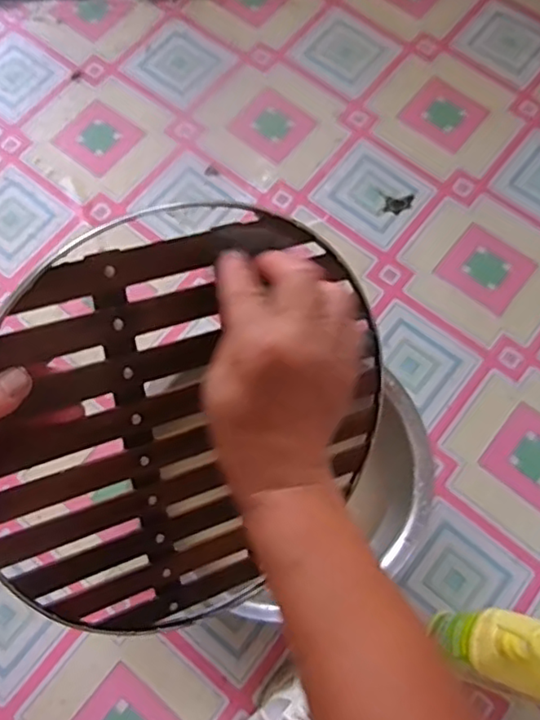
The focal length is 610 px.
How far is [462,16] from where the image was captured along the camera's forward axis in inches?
46.36

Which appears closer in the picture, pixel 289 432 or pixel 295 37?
pixel 289 432

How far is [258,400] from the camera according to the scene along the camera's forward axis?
0.309m

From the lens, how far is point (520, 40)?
117.0 cm

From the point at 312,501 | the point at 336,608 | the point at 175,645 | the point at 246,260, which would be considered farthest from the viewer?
the point at 175,645

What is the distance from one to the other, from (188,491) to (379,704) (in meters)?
0.187

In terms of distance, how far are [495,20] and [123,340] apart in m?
1.116

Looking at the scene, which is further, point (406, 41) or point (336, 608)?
point (406, 41)

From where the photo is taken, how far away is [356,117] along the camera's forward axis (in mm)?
1059

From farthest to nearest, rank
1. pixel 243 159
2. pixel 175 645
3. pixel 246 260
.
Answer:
pixel 243 159 > pixel 175 645 > pixel 246 260

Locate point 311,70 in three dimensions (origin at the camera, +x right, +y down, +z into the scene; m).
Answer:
(0.061, -0.477, 1.084)

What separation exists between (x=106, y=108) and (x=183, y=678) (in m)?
0.875

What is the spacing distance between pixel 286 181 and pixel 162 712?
30.37 inches

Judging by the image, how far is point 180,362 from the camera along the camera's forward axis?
1.209ft

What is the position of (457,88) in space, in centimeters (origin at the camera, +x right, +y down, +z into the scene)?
(30.2, -44.4, 111.0)

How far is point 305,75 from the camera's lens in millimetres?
1077

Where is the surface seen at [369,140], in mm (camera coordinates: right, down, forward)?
(153, -346, 1044)

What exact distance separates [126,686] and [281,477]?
523 millimetres

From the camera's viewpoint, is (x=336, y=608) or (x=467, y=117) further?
(x=467, y=117)

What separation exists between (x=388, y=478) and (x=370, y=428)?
0.303 metres

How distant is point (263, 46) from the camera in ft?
3.608

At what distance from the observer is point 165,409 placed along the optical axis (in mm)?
372

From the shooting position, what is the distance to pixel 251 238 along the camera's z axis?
36.3cm
